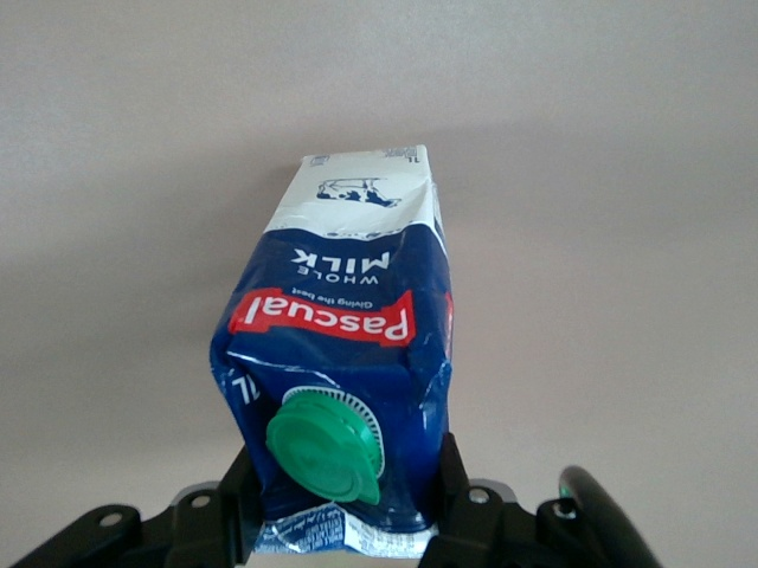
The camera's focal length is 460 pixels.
How far does the green cap lie from the point of view of this shot? I need it in metres. 0.117
Planning a pinch grasp: is the green cap narrower than the 0.05 metres finger gap? yes
